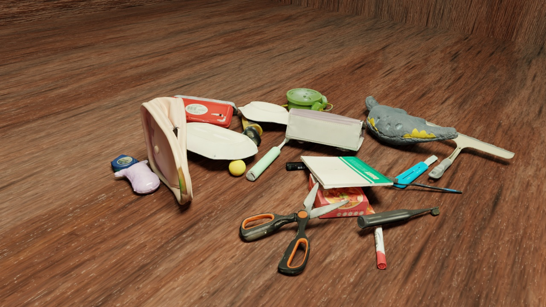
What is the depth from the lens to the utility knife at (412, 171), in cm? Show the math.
Opposite edges: (394, 186), (435, 155)
Actual size across the line of sight ≈ 12.8 cm
Size in pixels = √((435 - 394)² + (186 - 155)²) = 51 px
Focal length ≈ 390 px
Distance from the camera = focal length × actual size / size in pixels = 390 × 12.8 / 51 = 97.9 cm
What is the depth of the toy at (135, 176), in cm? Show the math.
Opposite edges: (115, 176), (148, 161)
Actual size across the line of sight ≈ 8.2 cm
Size in pixels = √((148 - 115)² + (176 - 161)²) = 36 px
Distance from the camera = focal length × actual size / size in pixels = 390 × 8.2 / 36 = 88.8 cm
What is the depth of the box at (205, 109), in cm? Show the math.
Opposite edges: (173, 96), (234, 106)
Actual size across the line of sight ≈ 19.0 cm
Size in pixels = √((234 - 173)² + (106 - 96)²) = 62 px
Distance from the camera = focal length × actual size / size in pixels = 390 × 19.0 / 62 = 119.5 cm
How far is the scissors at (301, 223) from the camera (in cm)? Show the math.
Opposite edges: (342, 200), (292, 275)
Actual size across the line of sight ≈ 17.3 cm
Size in pixels = √((342 - 292)² + (275 - 200)²) = 90 px
Distance from the camera = focal length × actual size / size in pixels = 390 × 17.3 / 90 = 75.0 cm
